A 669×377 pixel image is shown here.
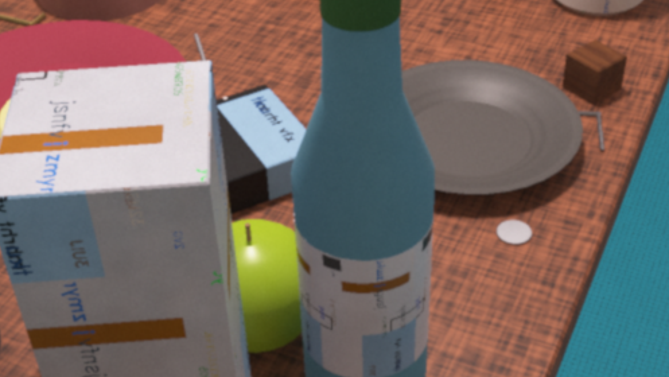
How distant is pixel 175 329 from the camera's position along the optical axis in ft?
1.23

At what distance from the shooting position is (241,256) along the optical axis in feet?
1.69

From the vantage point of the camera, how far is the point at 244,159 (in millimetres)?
630

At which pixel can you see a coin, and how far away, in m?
(513, 233), 0.610 m

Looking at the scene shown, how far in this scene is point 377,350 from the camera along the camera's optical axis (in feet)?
1.54

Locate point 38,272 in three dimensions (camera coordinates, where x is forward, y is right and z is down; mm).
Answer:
(352, -99, 28)

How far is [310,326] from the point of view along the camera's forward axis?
0.48m

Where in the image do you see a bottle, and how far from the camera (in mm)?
[364,208], 417 mm

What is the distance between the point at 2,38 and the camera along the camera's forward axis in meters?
0.77

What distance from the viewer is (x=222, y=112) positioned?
2.190 feet

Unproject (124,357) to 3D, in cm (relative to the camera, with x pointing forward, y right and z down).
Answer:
(38.1, -7.6, 6.1)

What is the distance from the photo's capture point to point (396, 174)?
0.42m
